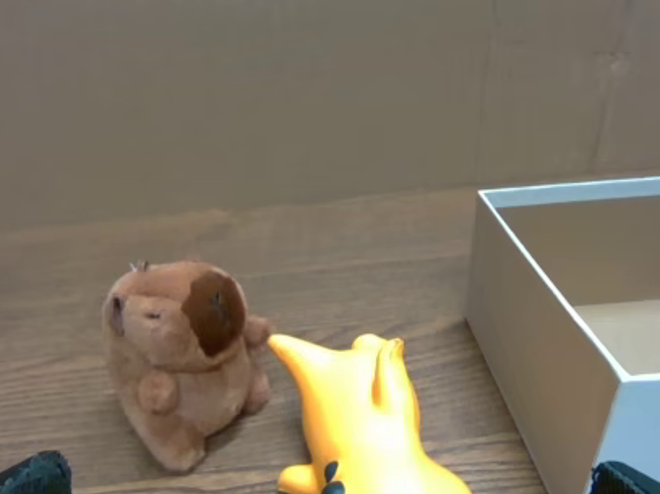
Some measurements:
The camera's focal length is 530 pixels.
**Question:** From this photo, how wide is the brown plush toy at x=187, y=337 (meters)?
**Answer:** ~0.085m

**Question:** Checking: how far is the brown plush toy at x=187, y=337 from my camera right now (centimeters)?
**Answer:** ~25.9cm

